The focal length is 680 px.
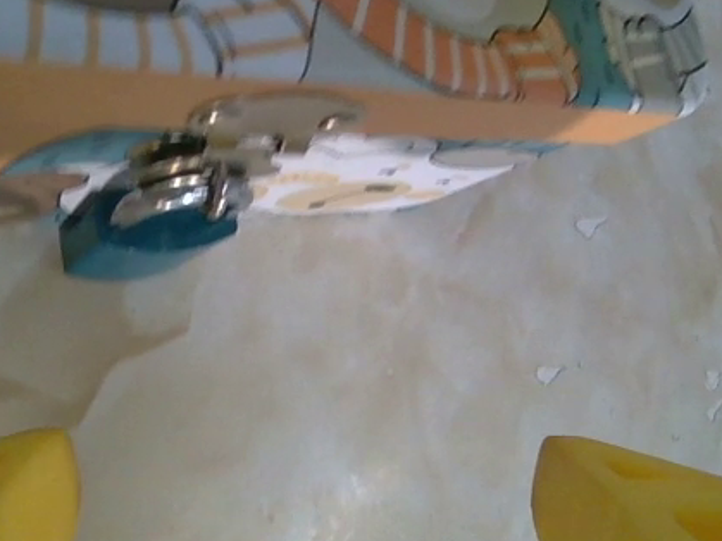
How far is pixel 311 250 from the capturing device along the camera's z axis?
15.4 centimetres

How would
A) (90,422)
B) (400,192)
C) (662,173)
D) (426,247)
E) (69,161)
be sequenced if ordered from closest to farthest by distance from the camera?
(69,161) < (90,422) < (400,192) < (426,247) < (662,173)

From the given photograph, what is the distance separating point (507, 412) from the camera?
0.181 m

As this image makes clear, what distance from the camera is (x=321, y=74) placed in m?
0.072

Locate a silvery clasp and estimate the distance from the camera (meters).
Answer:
(269, 118), 0.081 meters

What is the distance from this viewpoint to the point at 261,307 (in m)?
0.144

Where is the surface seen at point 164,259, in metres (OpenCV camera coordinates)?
(-0.034, -0.002, 0.116)

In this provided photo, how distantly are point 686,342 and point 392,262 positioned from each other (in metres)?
0.123

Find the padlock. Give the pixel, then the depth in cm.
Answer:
(149, 216), 10.0 cm

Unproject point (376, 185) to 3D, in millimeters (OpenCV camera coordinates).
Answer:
(3, -17, 134)

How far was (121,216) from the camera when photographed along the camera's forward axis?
0.100 m

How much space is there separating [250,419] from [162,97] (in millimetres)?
84

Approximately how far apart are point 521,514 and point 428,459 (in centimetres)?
3.2

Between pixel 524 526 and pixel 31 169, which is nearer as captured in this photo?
pixel 31 169

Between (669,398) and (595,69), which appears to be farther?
(669,398)

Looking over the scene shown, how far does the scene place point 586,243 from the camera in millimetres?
214

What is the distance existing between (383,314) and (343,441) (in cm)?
3.1

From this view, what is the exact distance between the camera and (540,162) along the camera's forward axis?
209 mm

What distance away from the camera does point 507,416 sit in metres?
0.180
